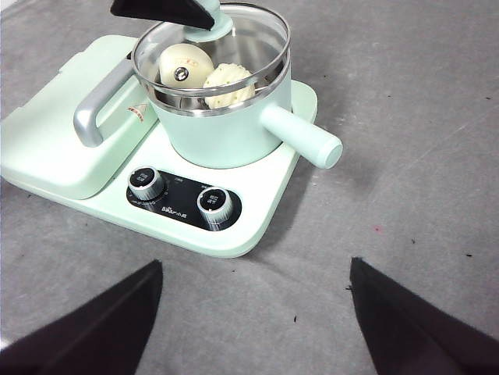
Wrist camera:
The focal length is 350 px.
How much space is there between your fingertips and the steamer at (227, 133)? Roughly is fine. 9 in from the fingertips.
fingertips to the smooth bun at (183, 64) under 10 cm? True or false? false
